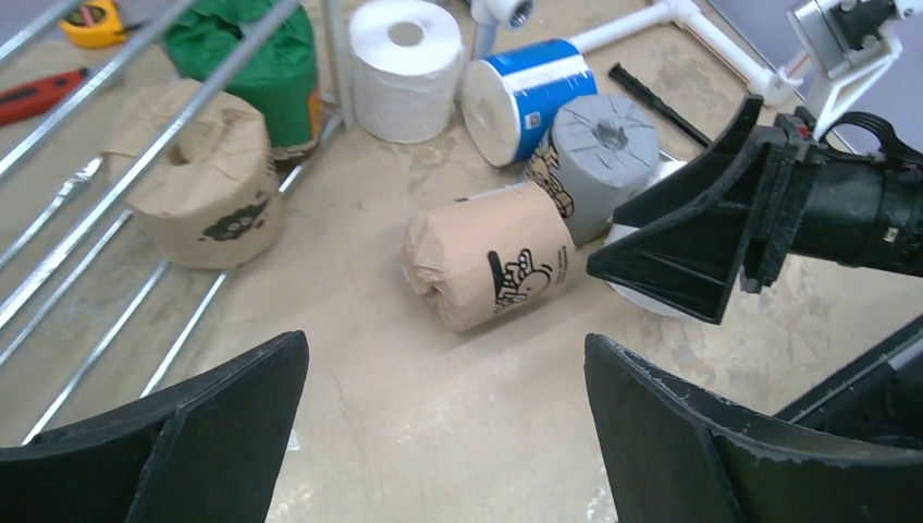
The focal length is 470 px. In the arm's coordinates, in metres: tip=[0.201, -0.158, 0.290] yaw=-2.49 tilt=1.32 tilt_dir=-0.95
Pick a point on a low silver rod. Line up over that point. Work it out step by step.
Low silver rod: at (225, 71)
Going straight down, the gripper lands at: (417, 446)
Offset right in the picture ≈ -0.138 m
Offset up in the picture ≈ 0.200 m
Picture right, in the arm's axes = (cos(yaw), sin(yaw)) = (cos(-2.49), sin(-2.49)) = (-0.795, -0.606)
Picture up, in the arm's axes = (-sin(yaw), cos(yaw)) = (0.606, -0.795)
Move = offset right × picture right + offset up × picture up = -0.138 × (-0.795, -0.606) + 0.200 × (0.606, -0.795) = (0.231, -0.075) m
New position = tip + move = (0.201, -0.158) + (0.231, -0.075) = (0.432, -0.233) m
Distance to move = √(0.231² + (-0.075)²) = 0.243 m
Already lined up (within 0.02 m)? 0.243 ≥ 0.02, so no
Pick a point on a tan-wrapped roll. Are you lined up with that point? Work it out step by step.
Tan-wrapped roll: at (489, 245)
Going straight down, the gripper lands at: (417, 446)
Offset right in the picture ≈ 0.048 m
Offset up in the picture ≈ 0.141 m
Picture right, in the arm's axes = (cos(yaw), sin(yaw)) = (cos(-2.49), sin(-2.49)) = (-0.795, -0.606)
Picture up, in the arm's axes = (-sin(yaw), cos(yaw)) = (0.606, -0.795)
Move = offset right × picture right + offset up × picture up = 0.048 × (-0.795, -0.606) + 0.141 × (0.606, -0.795) = (0.047, -0.141) m
New position = tip + move = (0.201, -0.158) + (0.047, -0.141) = (0.248, -0.299) m
Distance to move = √(0.047² + (-0.141)²) = 0.149 m
Lined up (within 0.02 m)? 0.149 ≥ 0.02, so no
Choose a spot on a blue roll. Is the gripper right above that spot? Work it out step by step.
Blue roll: at (530, 78)
Going straight down, the gripper lands at: (417, 446)
Offset right in the picture ≈ 0.089 m
Offset up in the picture ≈ 0.317 m
Picture right, in the arm's axes = (cos(yaw), sin(yaw)) = (cos(-2.49), sin(-2.49)) = (-0.795, -0.606)
Picture up, in the arm's axes = (-sin(yaw), cos(yaw)) = (0.606, -0.795)
Move = offset right × picture right + offset up × picture up = 0.089 × (-0.795, -0.606) + 0.317 × (0.606, -0.795) = (0.121, -0.306) m
New position = tip + move = (0.201, -0.158) + (0.121, -0.306) = (0.322, -0.464) m
Distance to move = √(0.121² + (-0.306)²) = 0.329 m
Lined up (within 0.02 m)? 0.329 ≥ 0.02, so no
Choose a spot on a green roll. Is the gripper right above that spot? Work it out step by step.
Green roll: at (277, 81)
Going straight down, the gripper lands at: (417, 446)
Offset right in the picture ≈ -0.126 m
Offset up in the picture ≈ 0.248 m
Picture right, in the arm's axes = (cos(yaw), sin(yaw)) = (cos(-2.49), sin(-2.49)) = (-0.795, -0.606)
Picture up, in the arm's axes = (-sin(yaw), cos(yaw)) = (0.606, -0.795)
Move = offset right × picture right + offset up × picture up = -0.126 × (-0.795, -0.606) + 0.248 × (0.606, -0.795) = (0.250, -0.121) m
New position = tip + move = (0.201, -0.158) + (0.250, -0.121) = (0.451, -0.279) m
Distance to move = √(0.250² + (-0.121)²) = 0.278 m
Lined up (within 0.02 m)? 0.278 ≥ 0.02, so no
